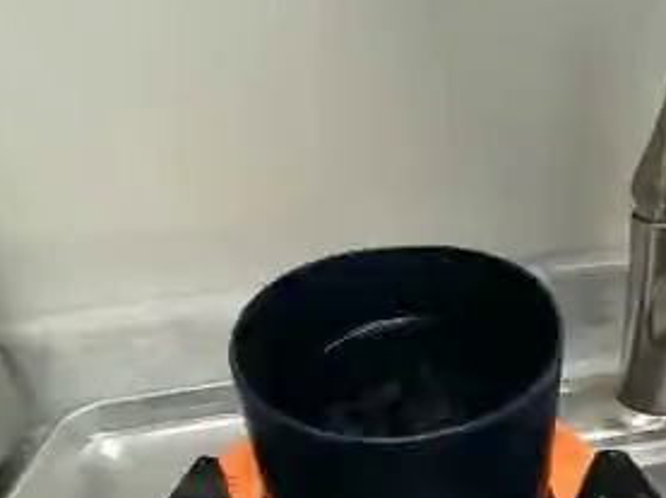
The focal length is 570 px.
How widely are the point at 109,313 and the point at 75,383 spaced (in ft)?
0.22

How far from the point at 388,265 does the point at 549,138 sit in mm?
341

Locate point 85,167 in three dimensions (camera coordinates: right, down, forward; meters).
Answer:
(-0.183, -0.058, 0.470)

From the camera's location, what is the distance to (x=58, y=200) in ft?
1.58

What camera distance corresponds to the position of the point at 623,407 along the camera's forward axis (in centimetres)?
39.6

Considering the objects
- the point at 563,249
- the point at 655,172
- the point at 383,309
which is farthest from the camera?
the point at 563,249

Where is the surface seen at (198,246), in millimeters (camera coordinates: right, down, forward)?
(-107, 0, 489)

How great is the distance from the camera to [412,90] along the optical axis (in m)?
0.44

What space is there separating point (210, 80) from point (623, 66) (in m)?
0.30

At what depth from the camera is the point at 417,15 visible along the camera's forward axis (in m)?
0.42

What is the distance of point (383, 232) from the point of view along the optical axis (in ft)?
1.56

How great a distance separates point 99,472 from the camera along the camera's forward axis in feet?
1.52

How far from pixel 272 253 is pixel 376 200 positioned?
9.6 cm

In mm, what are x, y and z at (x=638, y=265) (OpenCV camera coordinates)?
(201, 10, 361)

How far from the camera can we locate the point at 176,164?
0.47 meters

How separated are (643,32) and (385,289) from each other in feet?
1.23

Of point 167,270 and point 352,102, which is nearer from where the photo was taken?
point 352,102

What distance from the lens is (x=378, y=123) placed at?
0.45m

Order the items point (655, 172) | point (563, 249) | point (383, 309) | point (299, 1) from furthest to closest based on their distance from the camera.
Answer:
point (563, 249), point (299, 1), point (655, 172), point (383, 309)

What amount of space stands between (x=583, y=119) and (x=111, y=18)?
342 mm

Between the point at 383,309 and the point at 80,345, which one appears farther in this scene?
the point at 80,345

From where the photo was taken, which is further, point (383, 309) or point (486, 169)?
point (486, 169)

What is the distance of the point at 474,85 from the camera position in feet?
1.42
